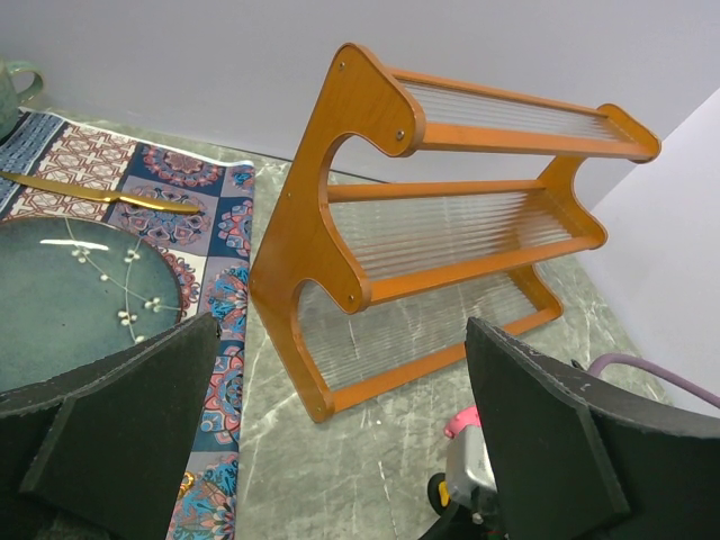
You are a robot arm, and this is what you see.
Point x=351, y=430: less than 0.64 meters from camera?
Yes.
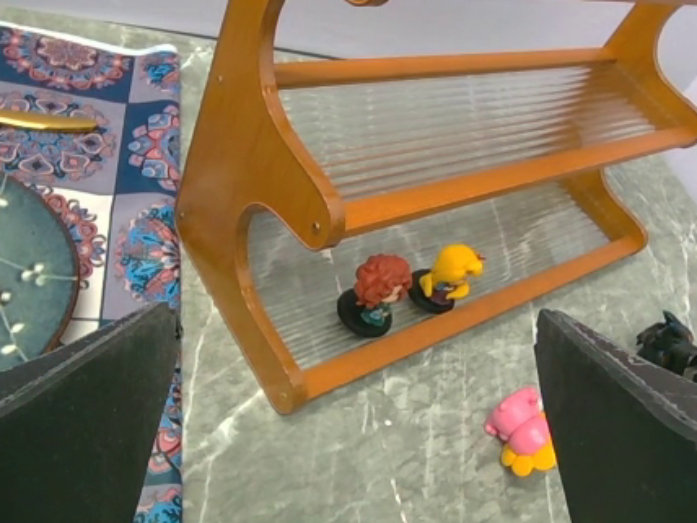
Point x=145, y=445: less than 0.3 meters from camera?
Yes.
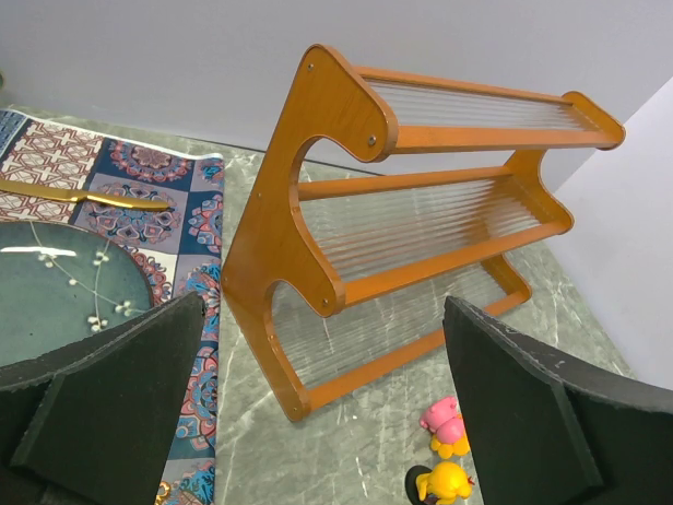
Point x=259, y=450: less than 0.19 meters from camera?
No.
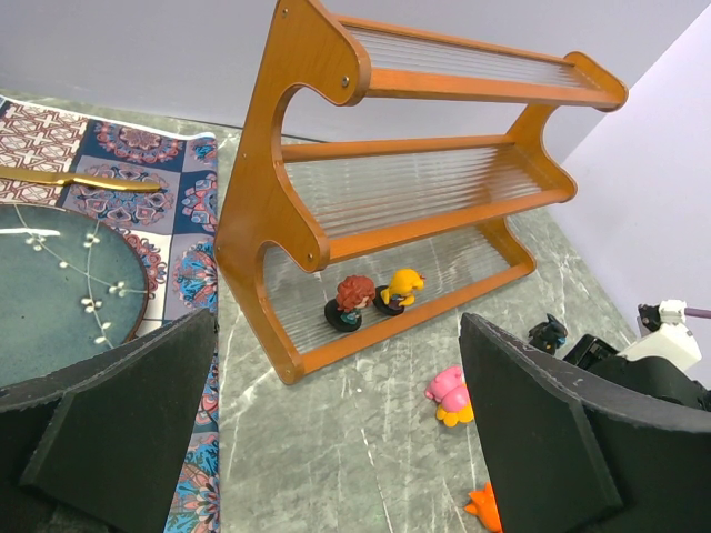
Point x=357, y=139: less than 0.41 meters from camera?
No.
